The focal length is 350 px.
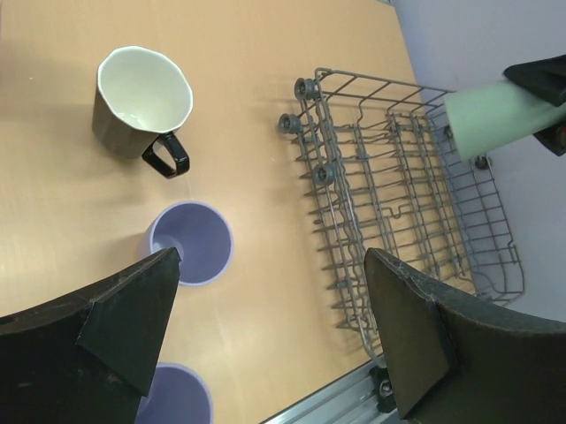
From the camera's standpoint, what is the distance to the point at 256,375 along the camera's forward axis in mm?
429

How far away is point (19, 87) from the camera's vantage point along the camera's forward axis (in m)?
0.348

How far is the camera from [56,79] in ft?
1.210

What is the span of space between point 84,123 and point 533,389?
43.4 cm

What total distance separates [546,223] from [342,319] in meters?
0.465

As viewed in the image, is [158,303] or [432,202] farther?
[432,202]

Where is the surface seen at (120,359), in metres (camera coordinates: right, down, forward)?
(-0.048, 0.041, 0.099)

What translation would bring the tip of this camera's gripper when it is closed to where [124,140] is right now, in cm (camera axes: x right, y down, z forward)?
(-14.6, -8.9, 17.4)

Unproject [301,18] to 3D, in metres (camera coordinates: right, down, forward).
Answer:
(0.028, -0.357, 0.615)

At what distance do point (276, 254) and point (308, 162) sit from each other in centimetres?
16.0

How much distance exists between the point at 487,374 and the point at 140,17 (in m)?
0.523

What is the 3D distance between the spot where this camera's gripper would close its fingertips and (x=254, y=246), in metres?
0.318

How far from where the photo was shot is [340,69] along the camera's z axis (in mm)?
647

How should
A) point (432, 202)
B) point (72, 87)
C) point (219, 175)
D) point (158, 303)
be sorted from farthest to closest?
point (432, 202) > point (219, 175) > point (72, 87) > point (158, 303)

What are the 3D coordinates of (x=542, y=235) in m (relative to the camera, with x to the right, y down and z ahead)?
(0.505, 0.036, 0.672)

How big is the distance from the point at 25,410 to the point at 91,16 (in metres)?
0.471

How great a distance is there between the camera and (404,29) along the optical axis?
839 millimetres

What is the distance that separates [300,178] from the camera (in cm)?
53.5

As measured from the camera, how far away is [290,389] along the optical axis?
0.452 metres

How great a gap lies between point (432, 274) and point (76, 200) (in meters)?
0.603

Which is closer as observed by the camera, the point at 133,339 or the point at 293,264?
the point at 133,339

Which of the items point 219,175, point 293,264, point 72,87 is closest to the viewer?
point 72,87

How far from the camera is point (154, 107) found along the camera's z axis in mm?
341

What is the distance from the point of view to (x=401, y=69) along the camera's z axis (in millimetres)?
772

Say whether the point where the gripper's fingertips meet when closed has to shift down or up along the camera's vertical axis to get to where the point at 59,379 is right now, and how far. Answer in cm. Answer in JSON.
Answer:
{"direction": "down", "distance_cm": 1.8}

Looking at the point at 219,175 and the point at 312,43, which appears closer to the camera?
the point at 219,175

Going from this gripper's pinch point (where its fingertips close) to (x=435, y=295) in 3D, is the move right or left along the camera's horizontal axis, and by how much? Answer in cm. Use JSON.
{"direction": "right", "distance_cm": 4.6}
